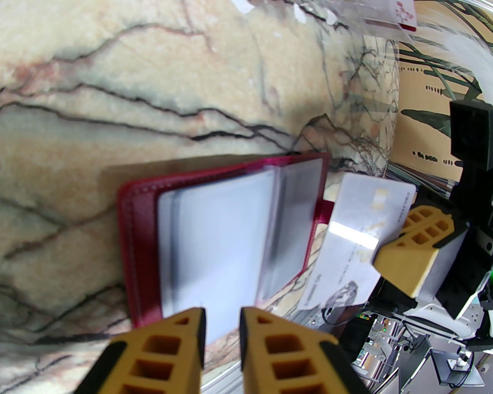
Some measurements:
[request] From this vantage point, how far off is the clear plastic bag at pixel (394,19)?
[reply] 13.5cm.
